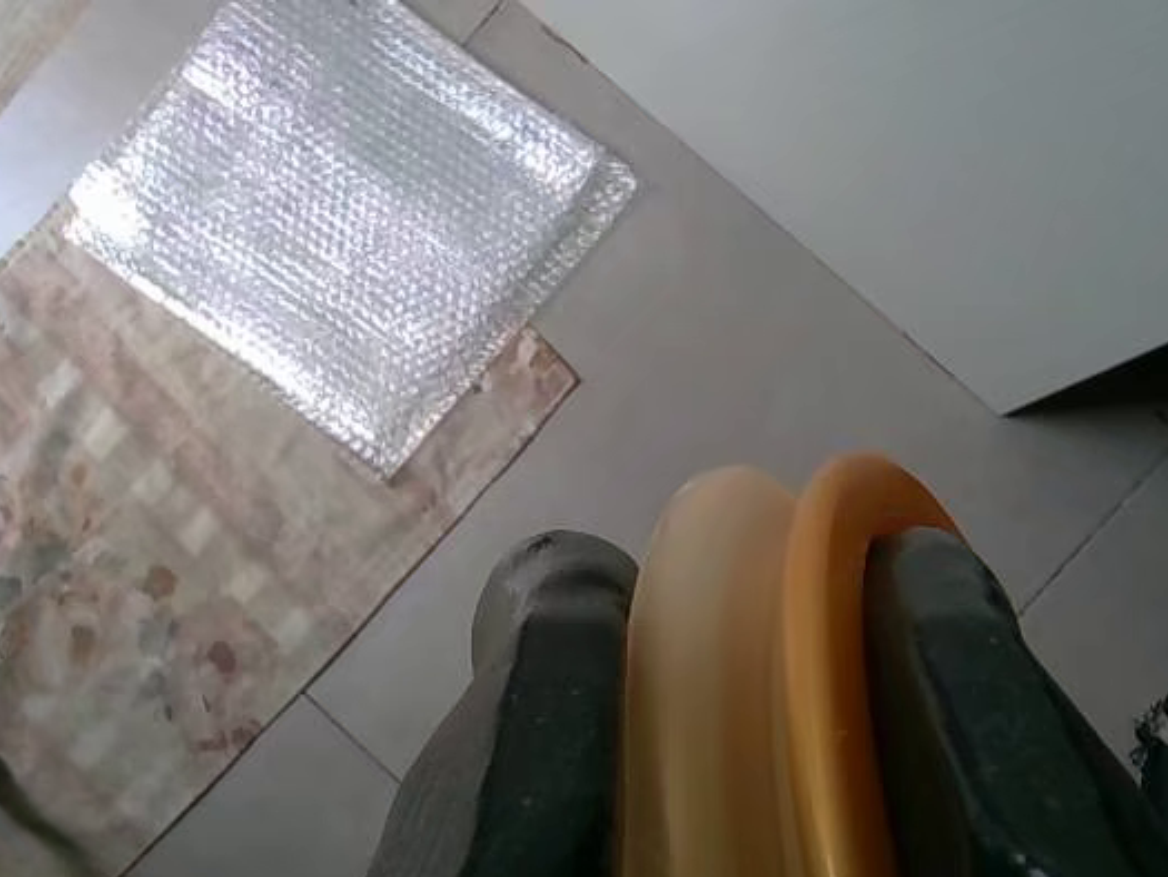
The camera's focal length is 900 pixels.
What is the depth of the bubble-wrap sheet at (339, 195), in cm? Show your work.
True size ≈ 32.8 cm
Edges: (177, 72), (515, 329)
Size in pixels = sqrt((515 - 177)^2 + (329 - 72)^2) = 425 px
Distance = focal length * true size / size in pixels = 900 * 32.8 / 425 = 69.5 cm
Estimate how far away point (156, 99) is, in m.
0.680
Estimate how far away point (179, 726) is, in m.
0.696
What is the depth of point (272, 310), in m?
0.675
